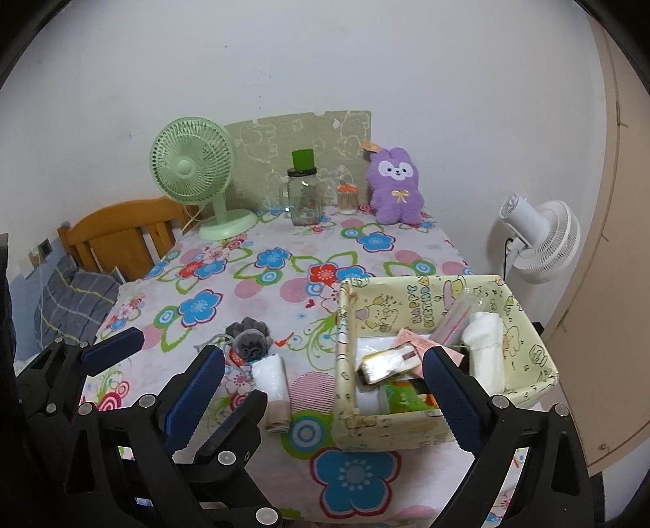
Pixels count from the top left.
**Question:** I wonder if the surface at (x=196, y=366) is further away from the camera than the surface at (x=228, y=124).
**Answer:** No

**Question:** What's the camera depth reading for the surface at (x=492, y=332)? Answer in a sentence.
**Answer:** Relative to the camera, the surface at (x=492, y=332) sits at a depth of 7.4 inches.

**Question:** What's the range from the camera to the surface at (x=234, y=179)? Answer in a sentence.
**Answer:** The surface at (x=234, y=179) has a depth from the camera of 27.0 inches.

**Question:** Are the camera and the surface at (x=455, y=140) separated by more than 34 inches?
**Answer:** No

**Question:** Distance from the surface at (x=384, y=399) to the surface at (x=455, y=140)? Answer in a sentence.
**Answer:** A straight line from the surface at (x=455, y=140) to the surface at (x=384, y=399) would be 27.9 inches long.

